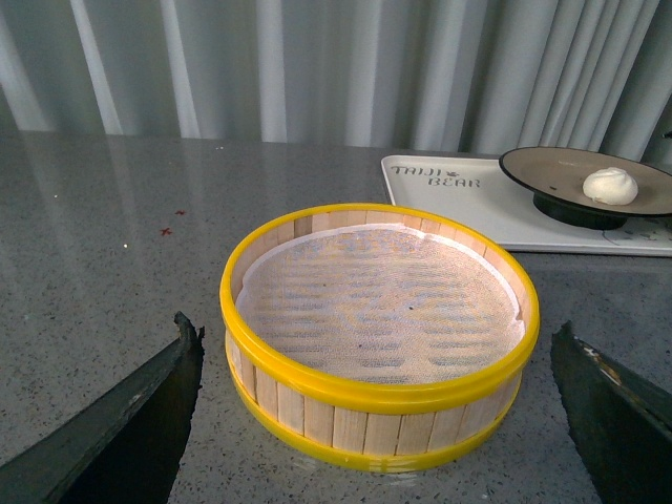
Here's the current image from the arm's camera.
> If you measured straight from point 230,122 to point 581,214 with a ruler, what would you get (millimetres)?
582 millimeters
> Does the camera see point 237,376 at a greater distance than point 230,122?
Nope
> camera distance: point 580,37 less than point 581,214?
Nope
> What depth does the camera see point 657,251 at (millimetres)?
470 millimeters
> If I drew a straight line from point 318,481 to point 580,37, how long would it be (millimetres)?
713 millimeters
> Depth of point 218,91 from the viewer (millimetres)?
718 millimeters
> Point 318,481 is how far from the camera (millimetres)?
236 millimeters
